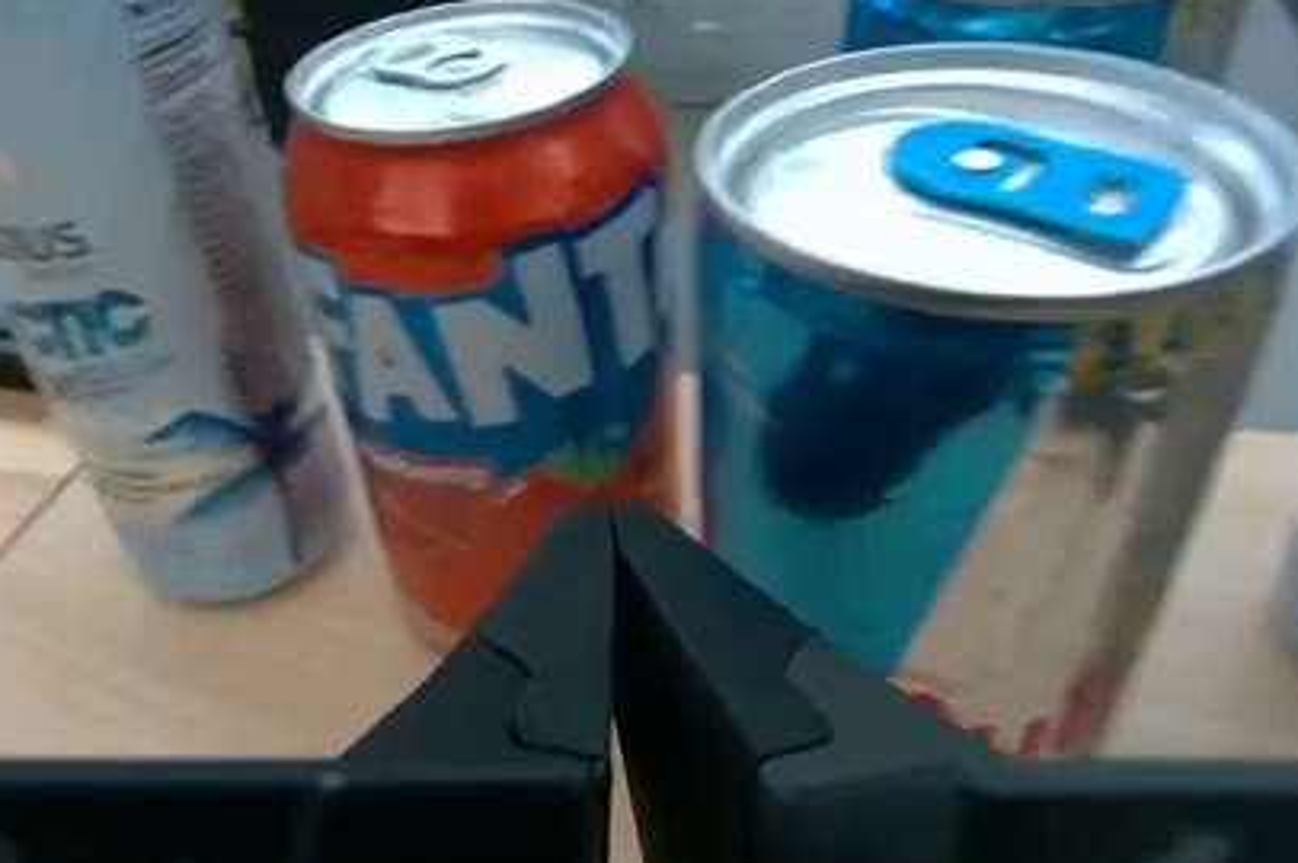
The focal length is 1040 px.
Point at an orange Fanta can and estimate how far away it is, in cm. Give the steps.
Pixel: (481, 292)
Edges: (337, 357), (661, 259)
Apparent size = √((661 - 337)² + (357 - 259)²) = 338 px
Actual size ≈ 5.6 cm
Distance = focal length × actual size / apparent size = 1040 × 5.6 / 338 = 17.2 cm
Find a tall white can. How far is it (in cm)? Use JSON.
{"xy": [113, 199], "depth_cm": 18.0}
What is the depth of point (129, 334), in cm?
19.5
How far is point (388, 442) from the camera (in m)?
0.18
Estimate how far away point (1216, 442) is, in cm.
9.8
